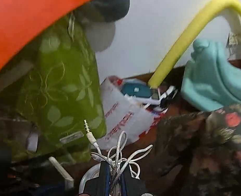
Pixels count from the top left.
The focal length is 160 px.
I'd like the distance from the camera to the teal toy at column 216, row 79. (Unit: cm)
Depth: 60.7cm.
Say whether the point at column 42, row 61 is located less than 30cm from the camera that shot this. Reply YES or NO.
YES
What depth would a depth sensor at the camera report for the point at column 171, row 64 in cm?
Roughly 79.7cm.
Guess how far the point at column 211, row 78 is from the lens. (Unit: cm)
Estimated at 61.9cm.
